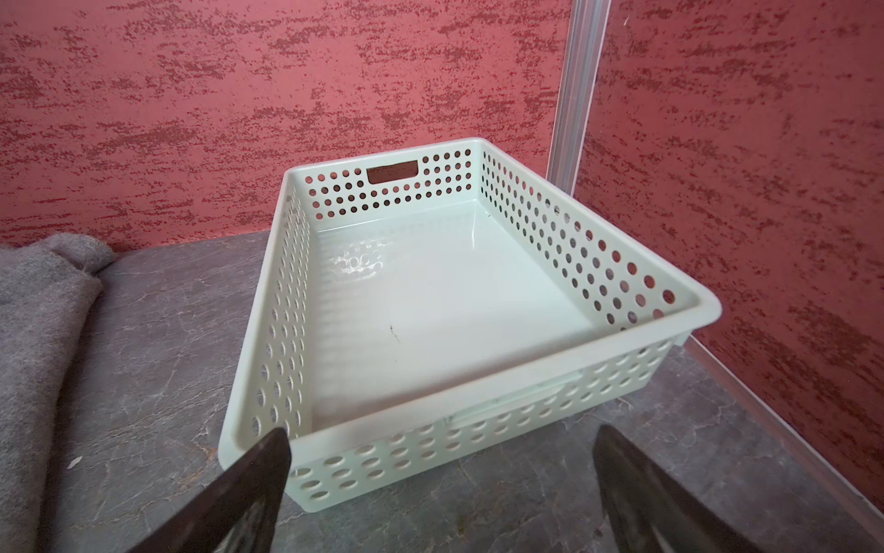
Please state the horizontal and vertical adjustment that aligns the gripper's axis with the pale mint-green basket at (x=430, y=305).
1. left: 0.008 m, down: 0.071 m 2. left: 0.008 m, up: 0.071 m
1
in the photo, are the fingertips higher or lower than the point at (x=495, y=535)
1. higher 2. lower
1
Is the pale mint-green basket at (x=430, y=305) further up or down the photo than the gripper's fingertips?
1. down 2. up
2
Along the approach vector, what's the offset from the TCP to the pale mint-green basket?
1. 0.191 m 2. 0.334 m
1
